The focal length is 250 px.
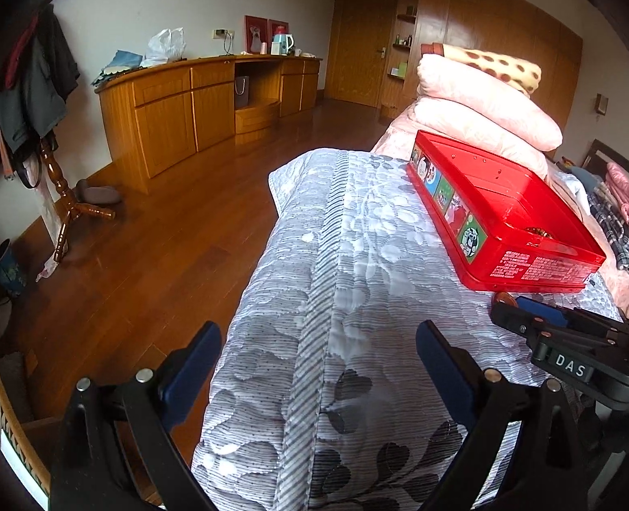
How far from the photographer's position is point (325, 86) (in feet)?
11.251

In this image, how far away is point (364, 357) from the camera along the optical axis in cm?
14.0

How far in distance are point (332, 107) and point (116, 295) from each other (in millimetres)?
3205

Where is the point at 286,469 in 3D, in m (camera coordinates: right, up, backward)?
(-0.015, -0.104, -0.088)

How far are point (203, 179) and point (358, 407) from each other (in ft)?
4.733

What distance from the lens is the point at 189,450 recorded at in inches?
16.66

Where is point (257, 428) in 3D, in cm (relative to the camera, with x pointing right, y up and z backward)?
(-3.0, -8.9, -10.4)

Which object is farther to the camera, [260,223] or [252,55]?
[252,55]

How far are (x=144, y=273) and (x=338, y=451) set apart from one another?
0.955m

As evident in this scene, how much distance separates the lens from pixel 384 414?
11.5 centimetres

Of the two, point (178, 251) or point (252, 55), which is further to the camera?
point (252, 55)

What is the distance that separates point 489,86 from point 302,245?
973 millimetres

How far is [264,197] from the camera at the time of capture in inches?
47.18

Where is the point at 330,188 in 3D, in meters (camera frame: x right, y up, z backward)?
(0.018, 0.076, -0.275)

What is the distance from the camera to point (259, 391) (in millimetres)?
120

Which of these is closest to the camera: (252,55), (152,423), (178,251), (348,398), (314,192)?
(152,423)

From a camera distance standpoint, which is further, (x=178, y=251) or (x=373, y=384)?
(x=178, y=251)

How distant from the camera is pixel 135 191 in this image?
1.182 metres

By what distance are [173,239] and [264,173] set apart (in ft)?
2.226

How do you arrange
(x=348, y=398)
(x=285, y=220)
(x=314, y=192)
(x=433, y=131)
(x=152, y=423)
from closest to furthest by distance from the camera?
1. (x=152, y=423)
2. (x=348, y=398)
3. (x=285, y=220)
4. (x=314, y=192)
5. (x=433, y=131)

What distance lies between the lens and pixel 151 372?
65 millimetres

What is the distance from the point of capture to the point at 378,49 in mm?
2685

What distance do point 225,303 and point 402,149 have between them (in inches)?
29.36
